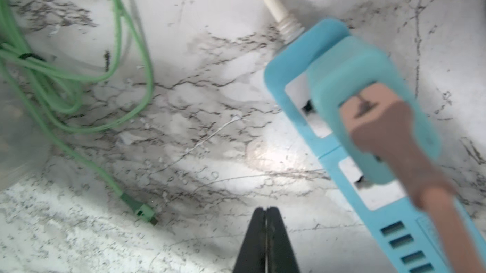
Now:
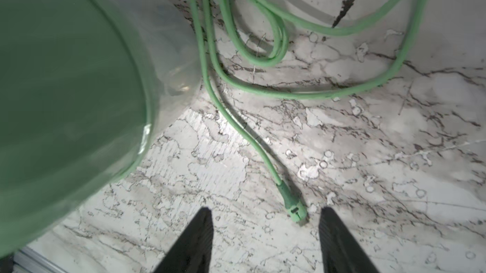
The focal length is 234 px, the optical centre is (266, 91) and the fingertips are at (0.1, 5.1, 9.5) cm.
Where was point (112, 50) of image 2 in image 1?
out of view
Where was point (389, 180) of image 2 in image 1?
[192, 171]
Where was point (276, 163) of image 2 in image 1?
[118, 181]
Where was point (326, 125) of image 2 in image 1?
[136, 141]
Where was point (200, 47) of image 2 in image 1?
[34, 113]
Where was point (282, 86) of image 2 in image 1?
[99, 122]
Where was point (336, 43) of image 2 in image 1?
[114, 83]
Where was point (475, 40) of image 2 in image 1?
[184, 57]
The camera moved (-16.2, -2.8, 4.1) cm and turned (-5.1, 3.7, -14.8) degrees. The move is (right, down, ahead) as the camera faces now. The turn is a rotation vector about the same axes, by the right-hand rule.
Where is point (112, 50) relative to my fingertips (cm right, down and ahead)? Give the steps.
Same point in image 1: out of view, so can't triangulate
Estimated depth ≈ 8.1 cm
Right of the camera = (x - centre x) · depth / focal length = (112 - 266) · 8.1 / 234 = -5.3 cm
Down from the camera = (y - centre y) · depth / focal length = (50 - 91) · 8.1 / 234 = -1.4 cm
Offset = (right, down, depth) - fingertips = (-5.3, -1.4, 8.1) - (0.1, 5.1, 9.5) = (-5.4, -6.5, -1.4) cm
Between the fingers? no
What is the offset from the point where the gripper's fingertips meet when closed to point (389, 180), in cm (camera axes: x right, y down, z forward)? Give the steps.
Same point in image 1: (192, 171)
Lens distortion: small
Without the rotation = (192, 171) rotated by (5.1, -3.7, 14.8) degrees = (161, 127)
Disparity in x = 161 - 389 = -228 px
Pixels from centre = 161 - 266 = -105 px
Depth = (focal length · move right - pixels from centre · move ahead) / disparity = (234 · (-16.2) - (-105) · 4.1) / (-228) = (-3790.8 - (-430.5)) / (-228) = -3360.3 / (-228) = 14.7 cm
Right of the camera ≈ 7.8 cm
Down from the camera ≈ 5.3 cm
Offset = (right, down, depth) - fingertips = (7.8, 5.3, 14.7) - (0.1, 5.1, 9.5) = (7.7, 0.2, 5.2) cm
Between the fingers? no
